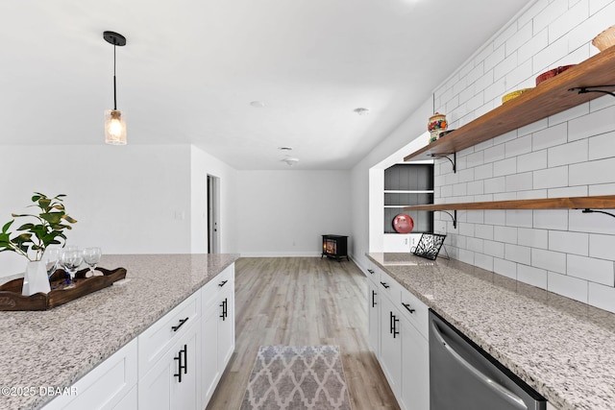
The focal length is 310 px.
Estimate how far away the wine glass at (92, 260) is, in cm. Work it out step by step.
Opposite edges: (91, 247), (92, 276)
Physical size ≈ 15.3 cm
Size in pixels = √((92 − 91)² + (276 − 247)²) = 29 px
Depth = focal length × physical size / size in pixels = 310 × 15.3 / 29 = 163.6 cm
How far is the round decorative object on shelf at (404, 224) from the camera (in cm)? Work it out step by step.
Opposite edges: (392, 223), (414, 223)
Physical size ≈ 26.2 cm
Size in pixels = 414 − 392 = 22 px
Depth = focal length × physical size / size in pixels = 310 × 26.2 / 22 = 369.2 cm
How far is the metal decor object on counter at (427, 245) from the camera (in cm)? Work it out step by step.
Opposite edges: (434, 233), (423, 258)
Physical size ≈ 22.7 cm
Size in pixels = √((434 − 423)² + (258 − 233)²) = 27 px
Depth = focal length × physical size / size in pixels = 310 × 22.7 / 27 = 260.6 cm
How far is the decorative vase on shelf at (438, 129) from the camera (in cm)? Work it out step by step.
Opposite edges: (435, 112), (435, 140)
Physical size ≈ 20.1 cm
Size in pixels = 140 − 112 = 28 px
Depth = focal length × physical size / size in pixels = 310 × 20.1 / 28 = 222.5 cm
